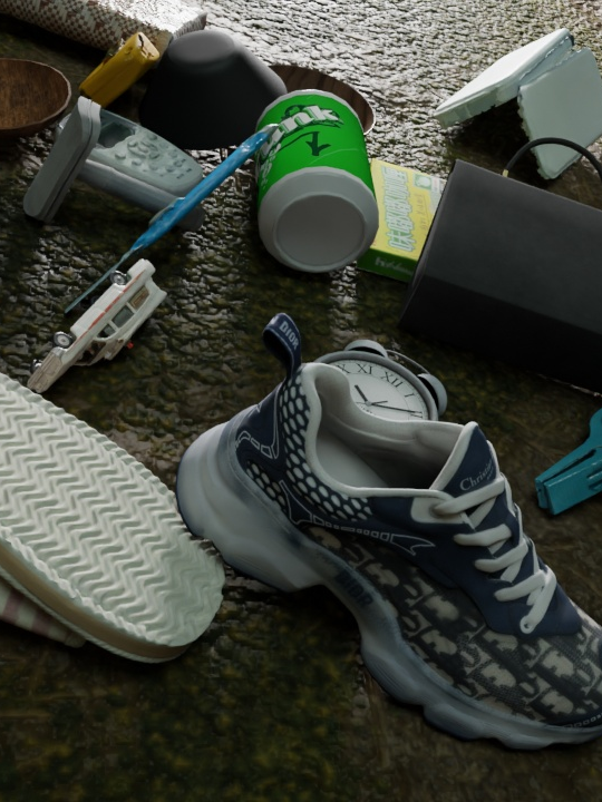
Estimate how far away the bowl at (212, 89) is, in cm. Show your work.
Edges: (242, 44), (165, 139)
True size across the view ≈ 9.9 cm
Size in pixels = √((242 − 165)² + (139 − 44)²) = 122 px
Focal length ≈ 1020 px
Depth = focal length × true size ÷ size in pixels = 1020 × 9.9 ÷ 122 = 82.8 cm
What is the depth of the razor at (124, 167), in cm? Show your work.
Edges: (61, 121), (192, 188)
True size across the view ≈ 10.4 cm
Size in pixels = √((192 − 61)² + (188 − 121)²) = 147 px
Depth = focal length × true size ÷ size in pixels = 1020 × 10.4 ÷ 147 = 72.2 cm
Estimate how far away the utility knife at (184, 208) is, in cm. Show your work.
Edges: (64, 308), (276, 126)
True size across the view ≈ 19.3 cm
Size in pixels = √((276 − 64)² + (308 − 126)²) = 279 px
Depth = focal length × true size ÷ size in pixels = 1020 × 19.3 ÷ 279 = 70.6 cm
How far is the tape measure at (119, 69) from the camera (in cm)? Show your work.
Edges: (87, 98), (151, 41)
True size across the view ≈ 7.0 cm
Size in pixels = √((151 − 87)² + (98 − 41)²) = 86 px
Depth = focal length × true size ÷ size in pixels = 1020 × 7.0 ÷ 86 = 83.0 cm
